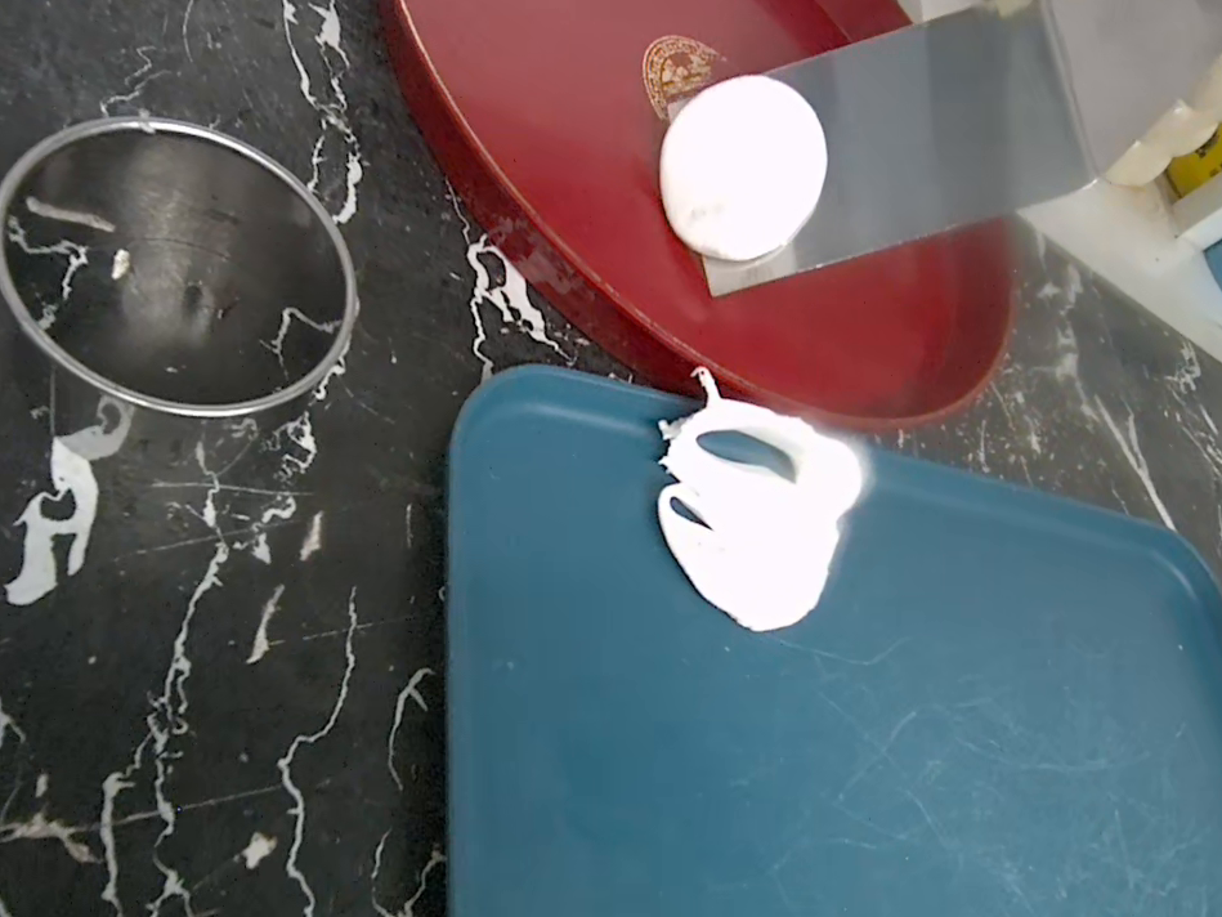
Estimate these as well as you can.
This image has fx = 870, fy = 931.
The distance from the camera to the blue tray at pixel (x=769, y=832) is 24.0 cm.
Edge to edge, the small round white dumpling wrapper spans 6.0 cm.
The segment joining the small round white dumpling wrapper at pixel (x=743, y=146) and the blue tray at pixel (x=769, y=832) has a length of 22.1 cm.
